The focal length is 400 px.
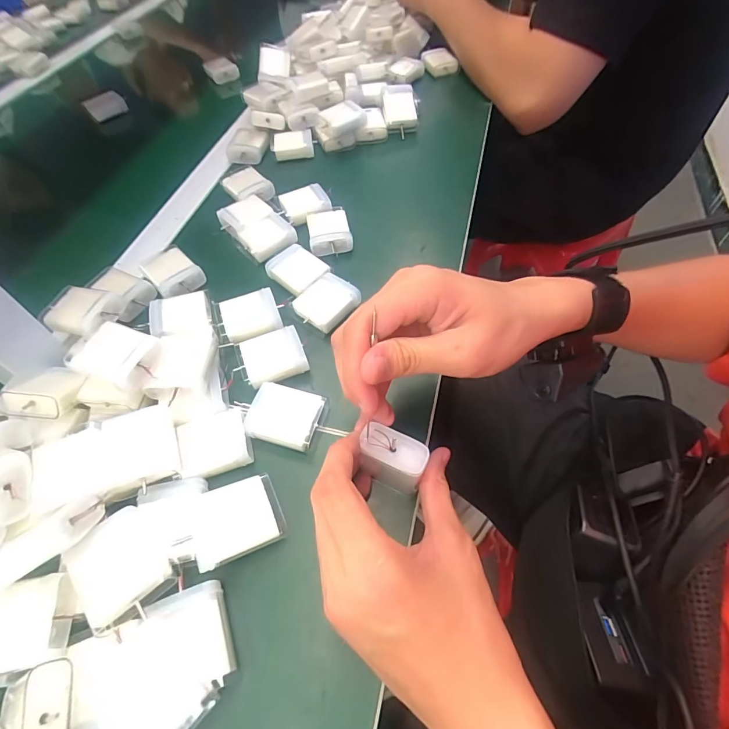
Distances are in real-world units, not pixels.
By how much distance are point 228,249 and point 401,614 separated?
1.177 ft

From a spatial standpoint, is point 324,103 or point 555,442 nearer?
point 555,442

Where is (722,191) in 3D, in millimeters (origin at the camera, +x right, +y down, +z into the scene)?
(1294, -624, 1444)

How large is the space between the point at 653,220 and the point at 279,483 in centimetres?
193.1

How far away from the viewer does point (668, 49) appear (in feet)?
1.690

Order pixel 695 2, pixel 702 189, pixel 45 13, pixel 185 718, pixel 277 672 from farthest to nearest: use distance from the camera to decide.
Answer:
pixel 702 189 > pixel 45 13 > pixel 695 2 > pixel 277 672 > pixel 185 718

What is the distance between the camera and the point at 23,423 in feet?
0.895

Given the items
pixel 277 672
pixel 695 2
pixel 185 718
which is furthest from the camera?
pixel 695 2

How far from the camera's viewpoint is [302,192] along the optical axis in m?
0.437

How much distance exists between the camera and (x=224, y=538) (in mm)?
233

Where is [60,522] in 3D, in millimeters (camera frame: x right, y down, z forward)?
(-163, 85, 214)

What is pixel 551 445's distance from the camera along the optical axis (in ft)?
1.400

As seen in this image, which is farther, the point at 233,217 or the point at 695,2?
the point at 695,2

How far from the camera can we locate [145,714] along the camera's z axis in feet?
0.616

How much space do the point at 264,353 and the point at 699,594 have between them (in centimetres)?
35.2

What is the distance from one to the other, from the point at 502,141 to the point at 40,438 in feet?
2.314

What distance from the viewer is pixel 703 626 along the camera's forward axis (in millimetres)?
267

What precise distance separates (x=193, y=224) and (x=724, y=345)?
50.5 cm

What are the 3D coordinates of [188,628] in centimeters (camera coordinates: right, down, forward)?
(-9.4, 14.0, 21.3)

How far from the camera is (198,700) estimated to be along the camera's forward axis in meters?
0.194

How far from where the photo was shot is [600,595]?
32.1cm

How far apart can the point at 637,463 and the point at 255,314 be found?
392 mm

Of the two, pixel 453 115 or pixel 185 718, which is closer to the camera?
pixel 185 718
